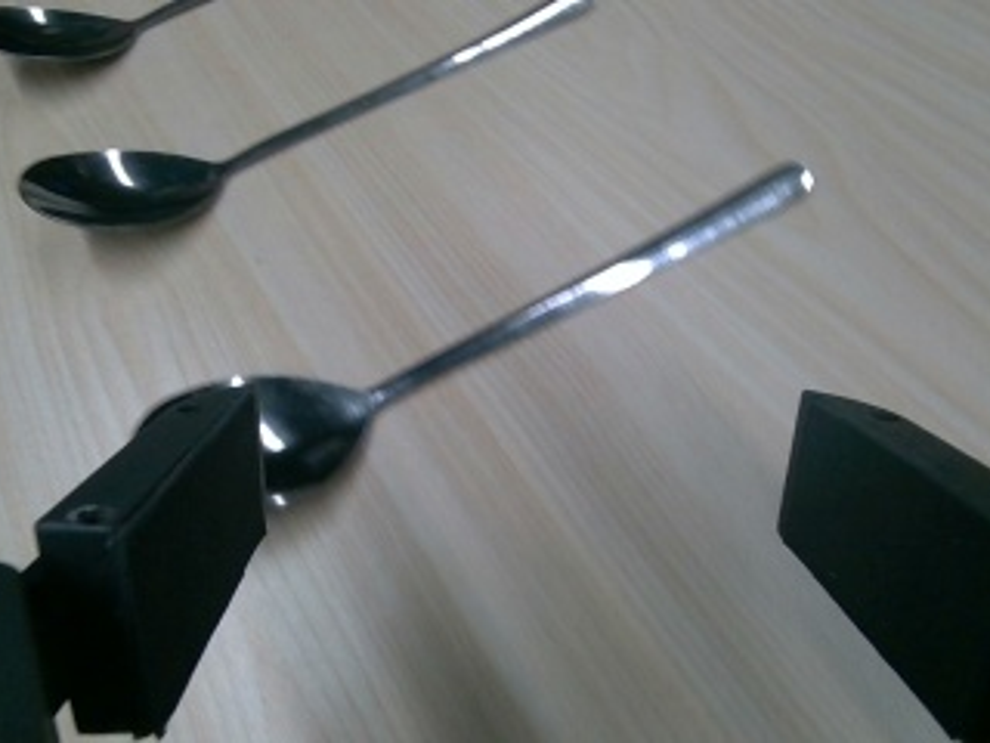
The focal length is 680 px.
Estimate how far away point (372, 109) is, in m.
0.21
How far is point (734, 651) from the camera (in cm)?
13.4
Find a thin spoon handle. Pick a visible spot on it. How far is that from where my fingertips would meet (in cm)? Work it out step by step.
Where the fingertips would meet: pixel (510, 410), depth ~ 11.2 cm
Thin spoon handle: pixel (778, 190), depth ~ 18.6 cm
Ahead = object depth - fingertip depth = 18.6 - 11.2 = 7.4 cm
Right of the fingertips ~ 8.0 cm
Down from the fingertips ~ -5.7 cm
Distance = sqrt(ahead**2 + right**2 + down**2) = sqrt(7.4**2 + 8.0**2 + (-5.7)**2) = 12.3 cm
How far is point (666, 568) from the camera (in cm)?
14.2
